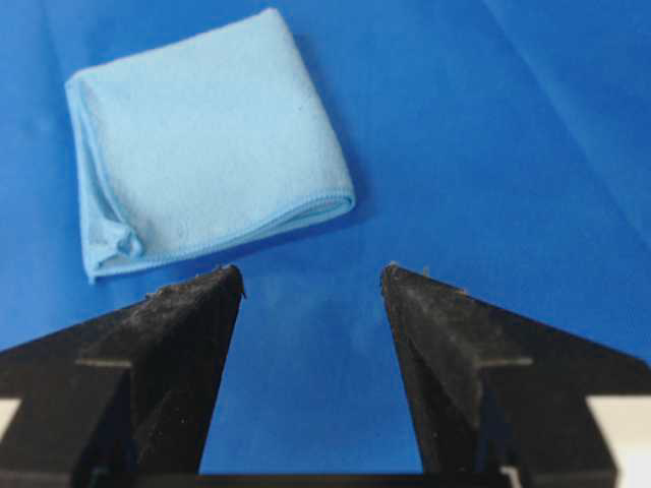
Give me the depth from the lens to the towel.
I'd estimate 0.37 m.
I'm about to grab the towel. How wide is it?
I'd put it at 0.14 m.
